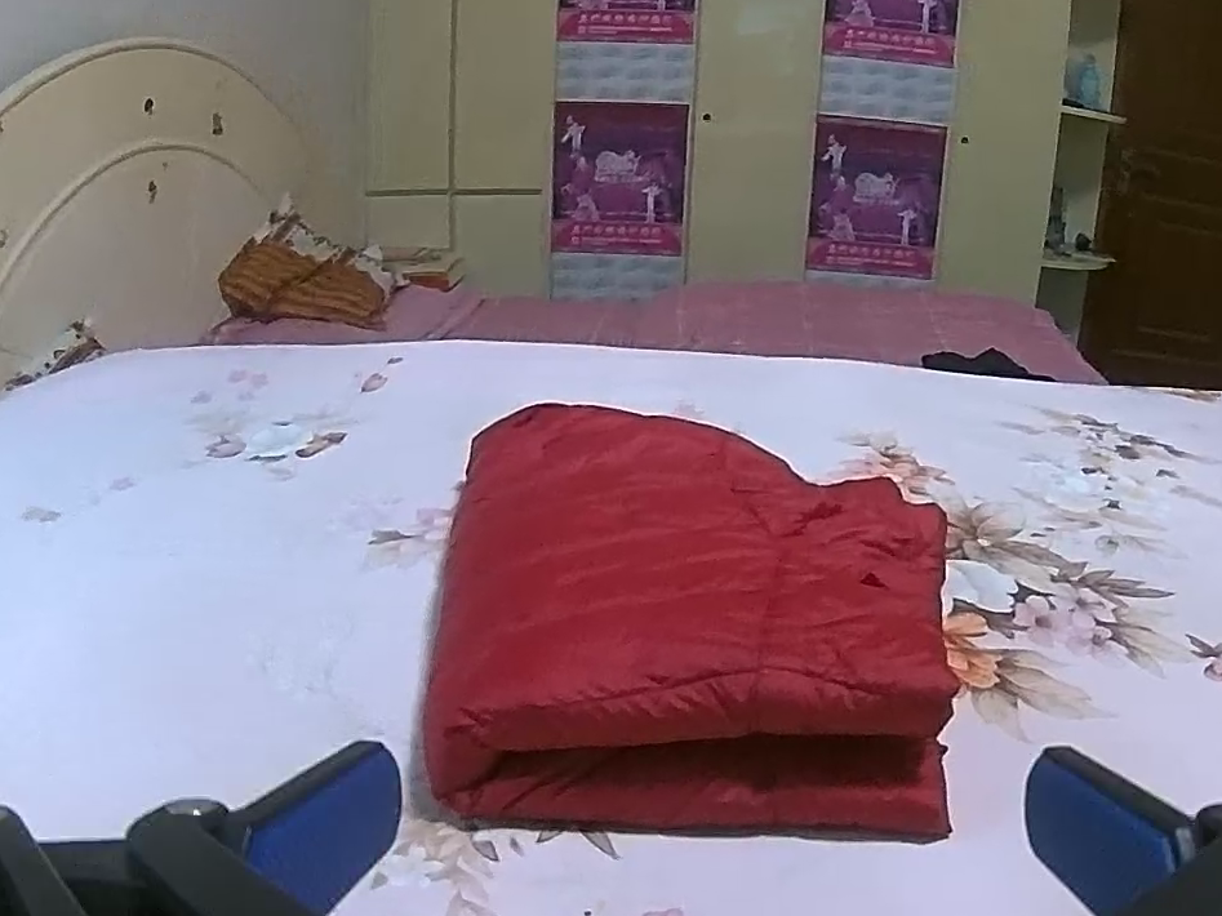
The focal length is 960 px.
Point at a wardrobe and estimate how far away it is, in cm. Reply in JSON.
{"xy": [716, 38], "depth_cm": 247.2}
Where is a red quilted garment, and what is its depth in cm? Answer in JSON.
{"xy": [691, 618], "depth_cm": 39.2}
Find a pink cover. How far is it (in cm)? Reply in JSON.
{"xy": [768, 315], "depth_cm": 209.8}
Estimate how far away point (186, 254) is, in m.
1.608
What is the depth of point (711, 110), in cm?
257.4
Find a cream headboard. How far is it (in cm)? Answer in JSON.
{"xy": [71, 218], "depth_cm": 120.1}
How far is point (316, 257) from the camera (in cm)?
198.3
